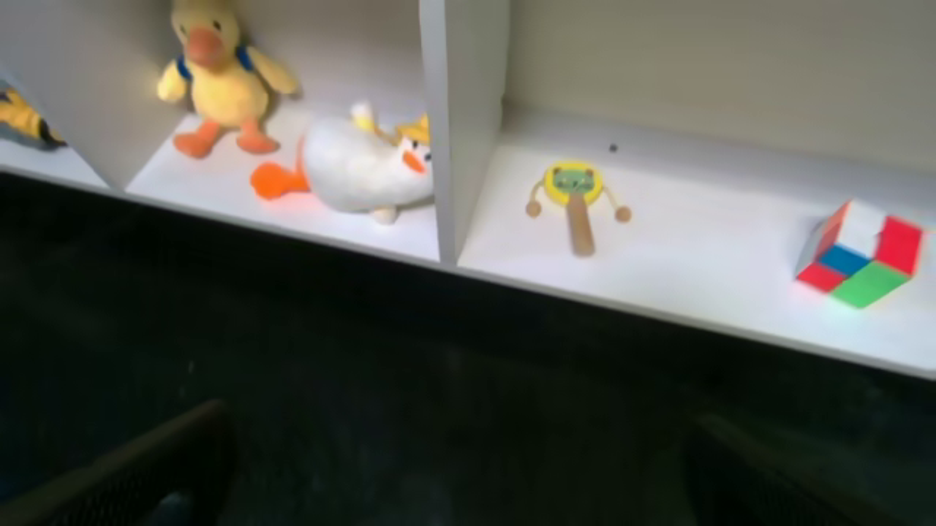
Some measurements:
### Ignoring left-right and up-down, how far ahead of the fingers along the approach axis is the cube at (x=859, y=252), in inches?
Approx. 8.9 in.

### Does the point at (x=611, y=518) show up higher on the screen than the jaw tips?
No.

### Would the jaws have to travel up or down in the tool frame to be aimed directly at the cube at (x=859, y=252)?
Down.

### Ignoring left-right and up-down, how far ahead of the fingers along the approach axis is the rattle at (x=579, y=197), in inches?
Approx. 12.5 in.

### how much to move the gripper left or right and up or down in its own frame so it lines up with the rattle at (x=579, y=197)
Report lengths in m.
Right 0.092 m and down 0.068 m.

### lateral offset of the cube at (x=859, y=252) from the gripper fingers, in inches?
Right 10.5 in.

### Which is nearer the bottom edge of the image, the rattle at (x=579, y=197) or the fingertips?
The fingertips.

